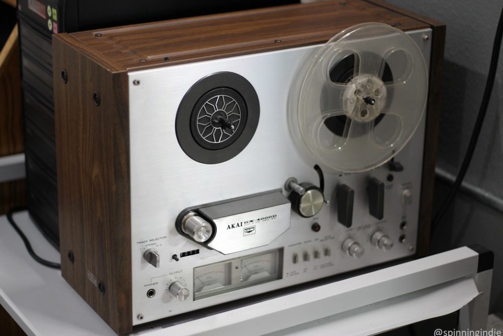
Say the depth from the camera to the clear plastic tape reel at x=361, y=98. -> approximately 127 cm
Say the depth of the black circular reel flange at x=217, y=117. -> approximately 121 cm
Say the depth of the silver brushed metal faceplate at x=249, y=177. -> approximately 125 cm
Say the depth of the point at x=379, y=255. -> approximately 141 cm
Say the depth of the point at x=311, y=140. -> approximately 127 cm
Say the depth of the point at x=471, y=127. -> approximately 146 cm
